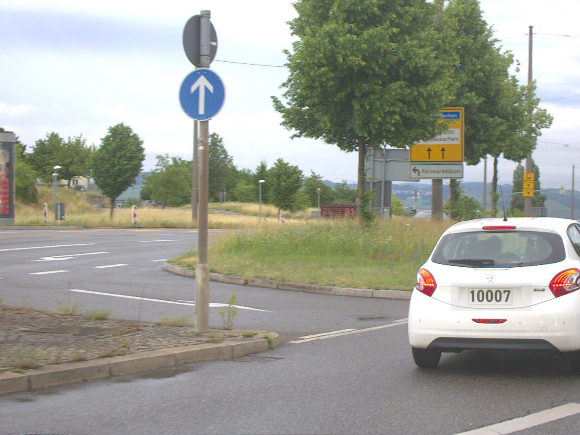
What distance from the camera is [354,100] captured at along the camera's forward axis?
35.0 meters

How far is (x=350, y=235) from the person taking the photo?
3358 centimetres

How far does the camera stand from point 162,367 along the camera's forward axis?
11.9 m

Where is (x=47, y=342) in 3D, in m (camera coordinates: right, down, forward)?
(-2.48, 1.26, 12.68)

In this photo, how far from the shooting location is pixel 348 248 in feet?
102

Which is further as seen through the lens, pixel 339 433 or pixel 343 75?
pixel 343 75

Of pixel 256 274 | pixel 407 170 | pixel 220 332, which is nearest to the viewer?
pixel 220 332

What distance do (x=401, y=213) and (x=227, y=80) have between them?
24762mm

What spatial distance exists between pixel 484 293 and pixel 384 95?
23.4 meters

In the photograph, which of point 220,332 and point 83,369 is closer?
point 83,369

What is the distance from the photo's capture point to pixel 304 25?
3644 centimetres

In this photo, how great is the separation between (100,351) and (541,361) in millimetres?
4236

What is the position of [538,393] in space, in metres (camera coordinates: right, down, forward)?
(2.13, 1.50, 10.69)

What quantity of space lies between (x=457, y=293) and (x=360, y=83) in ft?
77.7

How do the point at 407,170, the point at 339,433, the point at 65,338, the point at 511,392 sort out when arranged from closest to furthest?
the point at 339,433
the point at 511,392
the point at 65,338
the point at 407,170

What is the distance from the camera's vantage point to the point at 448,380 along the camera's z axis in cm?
1121

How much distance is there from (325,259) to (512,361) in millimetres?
17945

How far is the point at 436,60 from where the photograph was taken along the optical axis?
34.3 metres

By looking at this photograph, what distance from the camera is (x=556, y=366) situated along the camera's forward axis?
11058mm

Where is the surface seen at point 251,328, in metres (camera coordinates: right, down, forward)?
(-0.51, 1.45, 16.39)

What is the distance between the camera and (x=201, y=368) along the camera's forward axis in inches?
482

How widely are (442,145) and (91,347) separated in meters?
29.9

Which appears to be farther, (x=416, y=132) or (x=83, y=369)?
(x=416, y=132)
